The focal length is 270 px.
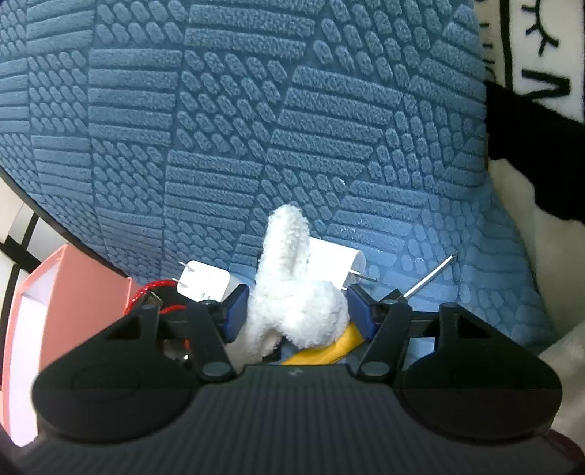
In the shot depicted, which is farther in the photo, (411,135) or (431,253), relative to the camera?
(431,253)

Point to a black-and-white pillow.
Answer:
(541, 55)

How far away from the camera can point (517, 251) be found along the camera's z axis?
5.51 inches

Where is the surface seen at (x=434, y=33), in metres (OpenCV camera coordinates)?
(0.068, -0.095, 0.097)

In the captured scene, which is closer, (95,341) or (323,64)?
(95,341)

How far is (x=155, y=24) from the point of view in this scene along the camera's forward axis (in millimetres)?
92

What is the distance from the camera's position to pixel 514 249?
142 millimetres

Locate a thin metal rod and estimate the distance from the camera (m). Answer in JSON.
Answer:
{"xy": [418, 285], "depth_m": 0.162}

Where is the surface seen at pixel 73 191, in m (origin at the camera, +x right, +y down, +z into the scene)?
(-0.176, -0.026, 0.159)

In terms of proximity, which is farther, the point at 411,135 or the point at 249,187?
the point at 249,187

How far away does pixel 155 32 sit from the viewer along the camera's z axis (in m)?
0.10

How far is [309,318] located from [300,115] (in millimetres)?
104

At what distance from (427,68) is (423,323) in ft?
0.40

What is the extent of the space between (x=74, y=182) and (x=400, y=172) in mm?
235

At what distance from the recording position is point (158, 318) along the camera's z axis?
7.8cm

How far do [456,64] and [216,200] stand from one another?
0.559 feet

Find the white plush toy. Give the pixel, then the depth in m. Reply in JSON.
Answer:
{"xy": [293, 292], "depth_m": 0.129}

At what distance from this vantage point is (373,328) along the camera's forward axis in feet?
0.31

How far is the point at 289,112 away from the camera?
136mm

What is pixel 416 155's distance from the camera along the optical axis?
0.513 feet
